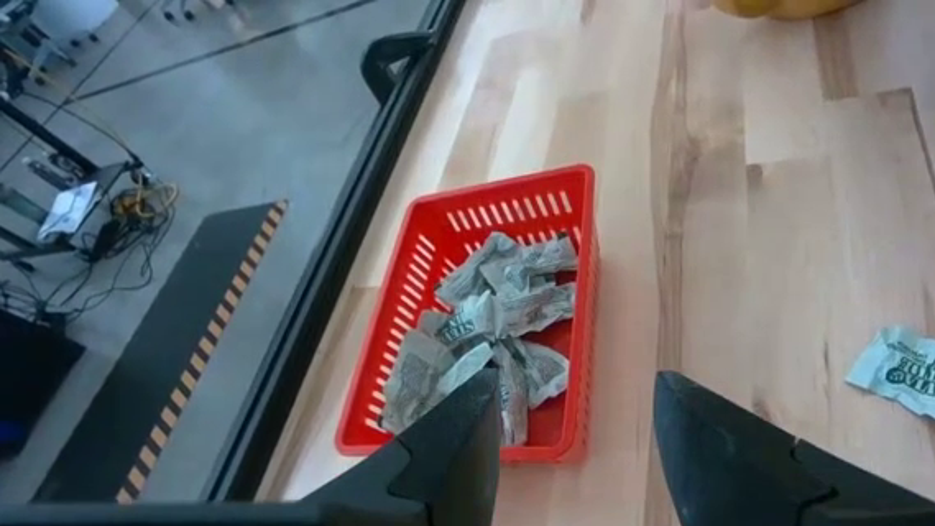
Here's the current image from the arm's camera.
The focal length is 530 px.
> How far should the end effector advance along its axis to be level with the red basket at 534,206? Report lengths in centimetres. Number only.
19.8
